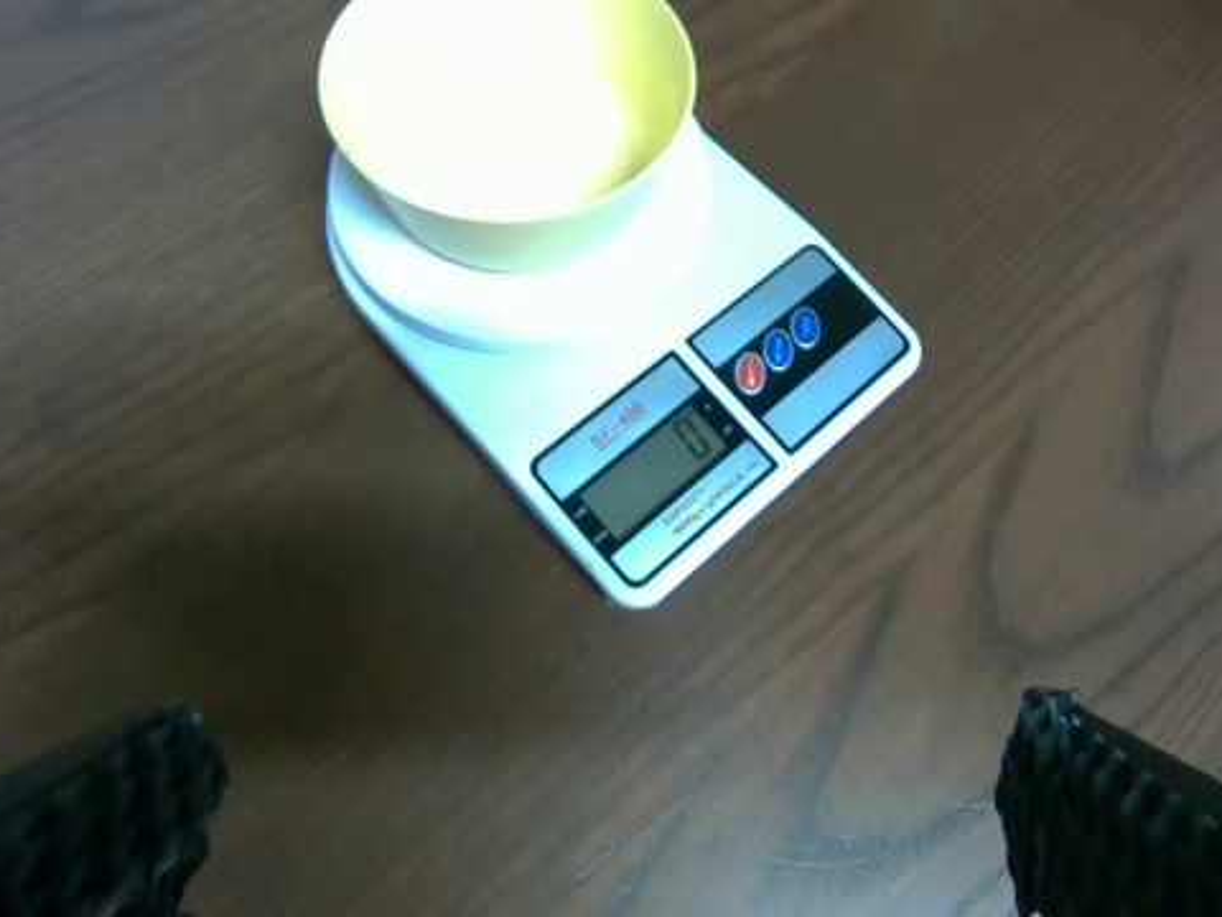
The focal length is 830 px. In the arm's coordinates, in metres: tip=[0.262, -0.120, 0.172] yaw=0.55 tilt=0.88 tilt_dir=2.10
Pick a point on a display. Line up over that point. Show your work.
Display: pixel (681, 447)
Going straight down, the gripper lands at: (599, 803)
Gap right in the image ≈ 0.026 m
Gap up in the image ≈ 0.112 m
Image right, in the arm's axes = (cos(yaw), sin(yaw)) = (cos(0.55), sin(0.55)) = (0.853, 0.523)
Image up, in the arm's axes = (-sin(yaw), cos(yaw)) = (-0.523, 0.853)
Move = gap right × image right + gap up × image up = 0.026 × (0.853, 0.523) + 0.112 × (-0.523, 0.853) = (-0.036, 0.109) m
Goal = tip + move = (0.262, -0.120) + (-0.036, 0.109) = (0.226, -0.011) m
Distance to move = √((-0.036)² + 0.109²) = 0.115 m
Already lined up (within 0.02 m)? 0.115 ≥ 0.02, so no
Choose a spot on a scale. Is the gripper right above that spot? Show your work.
Scale: pixel (653, 373)
Going straight down, the gripper lands at: (599, 803)
Gap right in the image ≈ 0.017 m
Gap up in the image ≈ 0.139 m
Image right, in the arm's axes = (cos(yaw), sin(yaw)) = (cos(0.55), sin(0.55)) = (0.853, 0.523)
Image up, in the arm's axes = (-sin(yaw), cos(yaw)) = (-0.523, 0.853)
Move = gap right × image right + gap up × image up = 0.017 × (0.853, 0.523) + 0.139 × (-0.523, 0.853) = (-0.058, 0.127) m
Goal = tip + move = (0.262, -0.120) + (-0.058, 0.127) = (0.204, 0.007) m
Distance to move = √((-0.058)² + 0.127²) = 0.140 m
Lined up (within 0.02 m)? 0.140 ≥ 0.02, so no
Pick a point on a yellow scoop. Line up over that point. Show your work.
Yellow scoop: pixel (505, 103)
Going straight down, the gripper lands at: (599, 803)
Gap right in the image ≈ -0.038 m
Gap up in the image ≈ 0.231 m
Image right, in the arm's axes = (cos(yaw), sin(yaw)) = (cos(0.55), sin(0.55)) = (0.853, 0.523)
Image up, in the arm's axes = (-sin(yaw), cos(yaw)) = (-0.523, 0.853)
Move = gap right × image right + gap up × image up = -0.038 × (0.853, 0.523) + 0.231 × (-0.523, 0.853) = (-0.153, 0.177) m
Goal = tip + move = (0.262, -0.120) + (-0.153, 0.177) = (0.109, 0.057) m
Distance to move = √((-0.153)² + 0.177²) = 0.234 m
Already lined up (within 0.02 m)? 0.234 ≥ 0.02, so no
